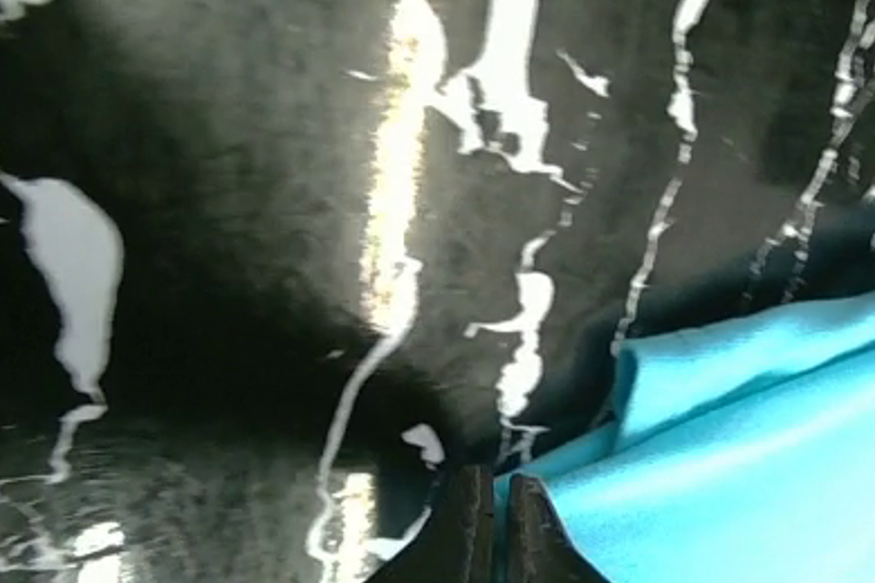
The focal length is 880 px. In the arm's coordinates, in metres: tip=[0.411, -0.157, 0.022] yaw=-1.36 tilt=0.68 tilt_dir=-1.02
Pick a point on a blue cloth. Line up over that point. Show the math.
Blue cloth: pixel (808, 469)
Where the gripper would land: (501, 494)
Gap right in the image ≈ 0.074 m
Gap up in the image ≈ -0.025 m (measured in the arm's xy plane; from this camera angle, the point appears above the landing spot)
Image right, in the arm's axes = (cos(yaw), sin(yaw)) = (cos(-1.36), sin(-1.36)) = (0.209, -0.978)
Image up, in the arm's axes = (-sin(yaw), cos(yaw)) = (0.978, 0.209)
Move = gap right × image right + gap up × image up = 0.074 × (0.209, -0.978) + (-0.025) × (0.978, 0.209) = (-0.009, -0.078) m
New position = tip + move = (0.411, -0.157) + (-0.009, -0.078) = (0.402, -0.235) m
Length of the move = √((-0.009)² + (-0.078)²) = 0.079 m
Lined up before moving (within 0.02 m)? 0.079 ≥ 0.02, so no
